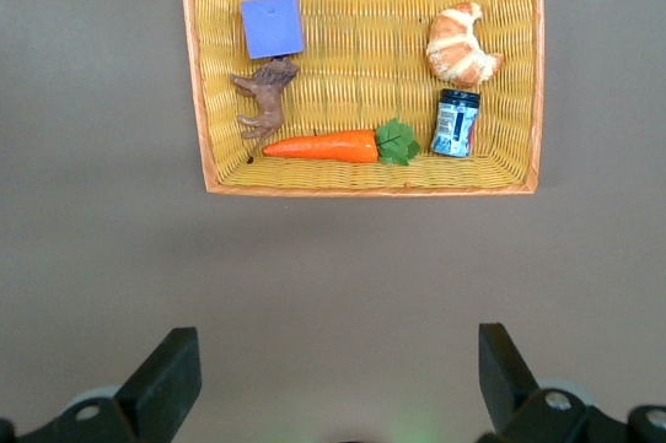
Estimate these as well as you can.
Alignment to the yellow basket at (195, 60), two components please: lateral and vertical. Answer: left by 18 centimeters, up by 13 centimeters
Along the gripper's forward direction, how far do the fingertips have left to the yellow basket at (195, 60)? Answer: 38 centimeters
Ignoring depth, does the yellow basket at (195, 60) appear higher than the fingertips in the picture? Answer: yes
